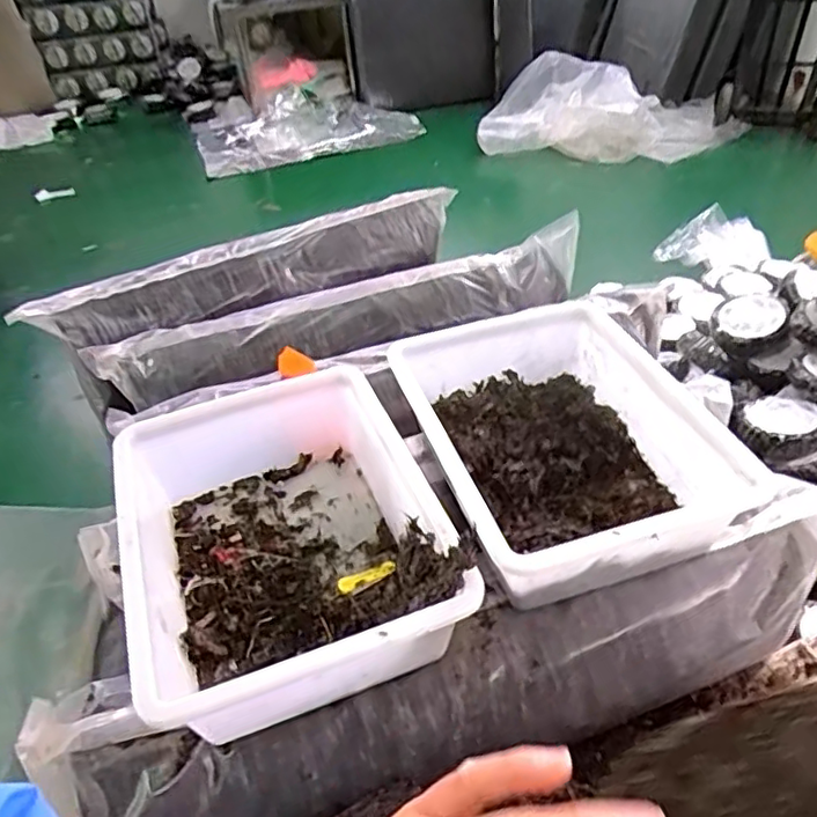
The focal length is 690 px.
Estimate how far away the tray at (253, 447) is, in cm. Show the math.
Edges: (132, 705), (478, 571)
Real size ≈ 36.5 cm
Size in pixels = √((478 - 132)² + (705 - 571)²) = 371 px
Distance from the camera = focal length × real size / size in pixels = 690 × 36.5 / 371 = 67.9 cm
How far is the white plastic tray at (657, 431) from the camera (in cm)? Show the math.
Edges: (526, 309), (658, 570)
Real size ≈ 32.3 cm
Size in pixels = √((658 - 526)² + (570 - 309)²) = 292 px
Distance from the camera = focal length × real size / size in pixels = 690 × 32.3 / 292 = 76.3 cm
